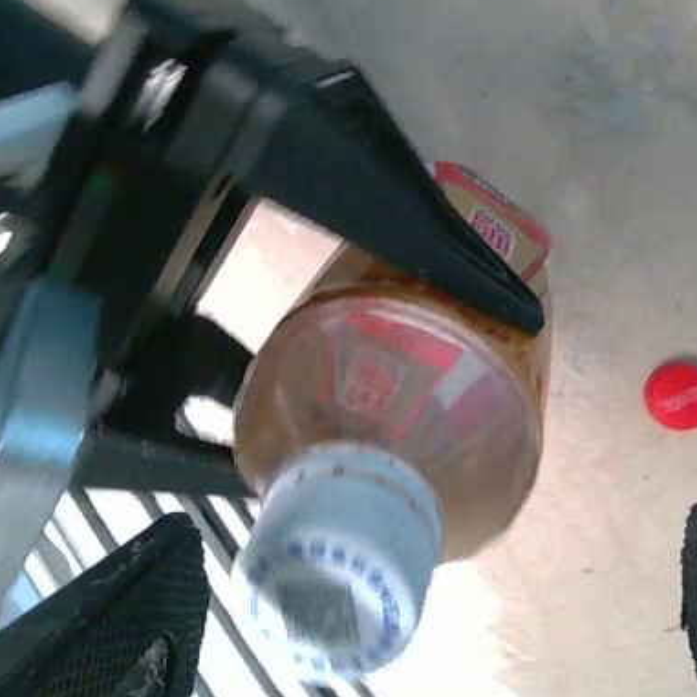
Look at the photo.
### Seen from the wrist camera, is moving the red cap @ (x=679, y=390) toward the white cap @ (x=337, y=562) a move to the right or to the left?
left

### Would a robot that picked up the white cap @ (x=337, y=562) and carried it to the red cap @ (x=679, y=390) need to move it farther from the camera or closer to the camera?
farther

